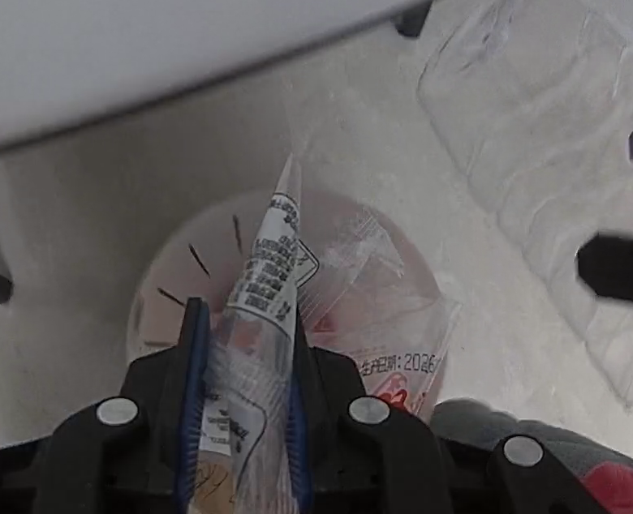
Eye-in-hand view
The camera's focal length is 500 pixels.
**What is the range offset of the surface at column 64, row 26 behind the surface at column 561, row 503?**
10.5 cm

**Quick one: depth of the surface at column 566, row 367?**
99.3 cm

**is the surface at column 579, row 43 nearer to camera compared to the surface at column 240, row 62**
nope

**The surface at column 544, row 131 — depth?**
108.4 cm

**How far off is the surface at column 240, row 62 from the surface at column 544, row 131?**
109.4 cm

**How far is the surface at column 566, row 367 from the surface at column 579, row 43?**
85.6 cm

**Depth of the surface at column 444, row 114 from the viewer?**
104.5 cm

